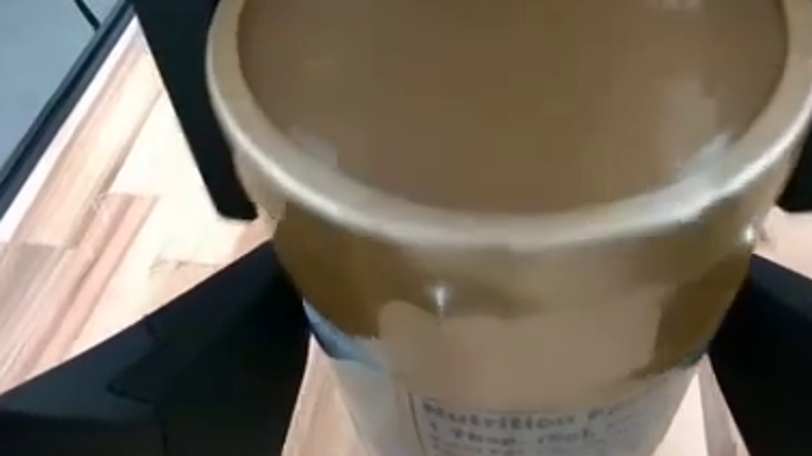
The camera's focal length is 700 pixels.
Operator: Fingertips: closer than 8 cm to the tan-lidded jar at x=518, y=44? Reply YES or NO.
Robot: YES
